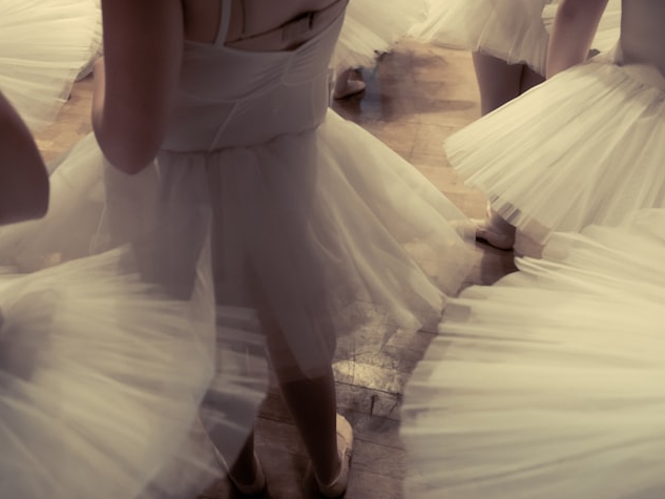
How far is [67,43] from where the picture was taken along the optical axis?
1.51 m

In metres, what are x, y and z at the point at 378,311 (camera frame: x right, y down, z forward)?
(0.08, 0.12, 1.24)

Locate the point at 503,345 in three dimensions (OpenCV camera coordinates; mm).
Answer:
(229, 128, 908)

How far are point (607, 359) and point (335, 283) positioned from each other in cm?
49

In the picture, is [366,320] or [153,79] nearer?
[153,79]

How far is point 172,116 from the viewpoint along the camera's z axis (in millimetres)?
1007

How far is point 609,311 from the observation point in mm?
883

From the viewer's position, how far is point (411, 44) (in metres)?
3.53

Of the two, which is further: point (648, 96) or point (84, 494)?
point (648, 96)

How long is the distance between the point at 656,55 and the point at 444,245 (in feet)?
1.70

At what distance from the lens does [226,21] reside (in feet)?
2.74

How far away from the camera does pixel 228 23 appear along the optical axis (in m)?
0.84

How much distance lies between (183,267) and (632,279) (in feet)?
2.19

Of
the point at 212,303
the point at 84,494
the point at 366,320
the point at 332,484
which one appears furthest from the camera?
the point at 332,484

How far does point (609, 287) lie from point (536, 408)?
23 cm

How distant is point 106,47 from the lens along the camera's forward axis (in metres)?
0.83

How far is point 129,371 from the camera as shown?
2.80 ft

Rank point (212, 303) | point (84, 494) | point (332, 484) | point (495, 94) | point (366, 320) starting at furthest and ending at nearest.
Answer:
point (495, 94), point (332, 484), point (366, 320), point (212, 303), point (84, 494)

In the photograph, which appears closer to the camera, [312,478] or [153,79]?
[153,79]

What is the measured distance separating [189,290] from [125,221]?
0.71ft

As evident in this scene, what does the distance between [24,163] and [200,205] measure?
0.35 metres

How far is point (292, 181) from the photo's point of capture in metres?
1.12

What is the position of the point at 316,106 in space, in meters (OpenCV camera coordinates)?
(-0.03, -0.26, 1.16)
